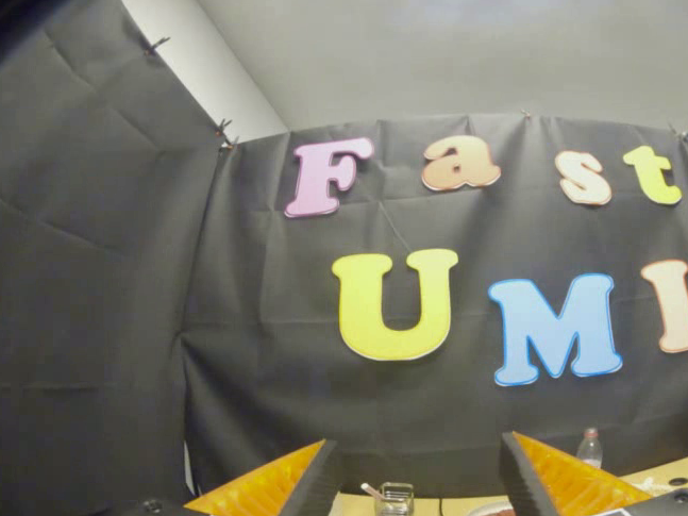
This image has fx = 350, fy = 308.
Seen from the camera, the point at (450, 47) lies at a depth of 2.15 metres.
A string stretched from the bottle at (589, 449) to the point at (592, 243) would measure 0.68 metres.
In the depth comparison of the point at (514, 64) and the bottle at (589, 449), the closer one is the bottle at (589, 449).
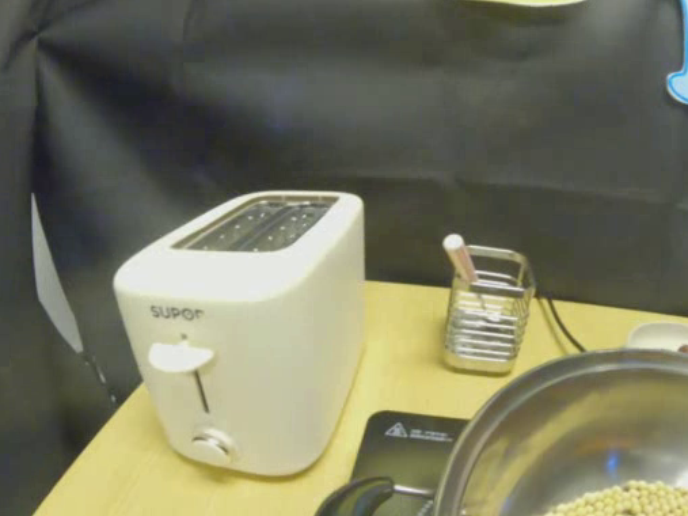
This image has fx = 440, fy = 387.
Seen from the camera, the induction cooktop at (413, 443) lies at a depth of 0.24 metres.
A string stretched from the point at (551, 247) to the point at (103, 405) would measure 0.86 metres.
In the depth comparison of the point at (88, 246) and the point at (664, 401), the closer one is the point at (664, 401).
